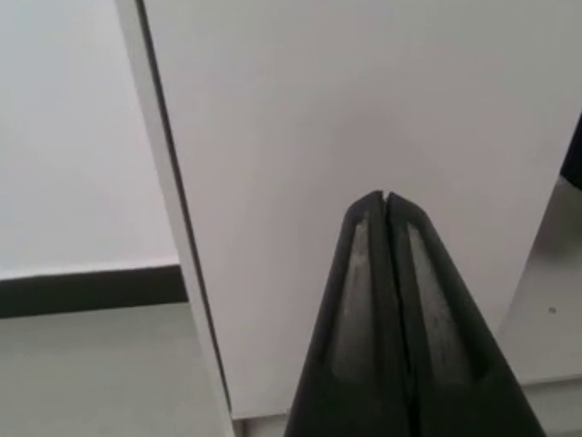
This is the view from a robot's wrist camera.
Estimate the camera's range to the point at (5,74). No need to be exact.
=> 61cm
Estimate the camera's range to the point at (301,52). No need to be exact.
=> 29cm
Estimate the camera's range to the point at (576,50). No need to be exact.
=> 30cm
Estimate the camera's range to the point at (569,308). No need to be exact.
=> 64cm
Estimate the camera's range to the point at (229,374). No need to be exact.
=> 48cm
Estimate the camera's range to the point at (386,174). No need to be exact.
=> 35cm
